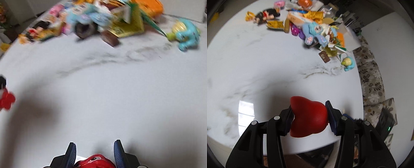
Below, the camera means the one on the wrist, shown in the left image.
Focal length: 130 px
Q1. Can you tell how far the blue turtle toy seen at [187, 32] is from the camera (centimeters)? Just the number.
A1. 20.1

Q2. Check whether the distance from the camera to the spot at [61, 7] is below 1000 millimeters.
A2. yes

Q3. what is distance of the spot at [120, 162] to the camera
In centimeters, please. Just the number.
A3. 8.0

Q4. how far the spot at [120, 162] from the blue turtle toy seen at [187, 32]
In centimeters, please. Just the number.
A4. 25.0

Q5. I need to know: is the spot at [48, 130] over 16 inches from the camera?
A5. no

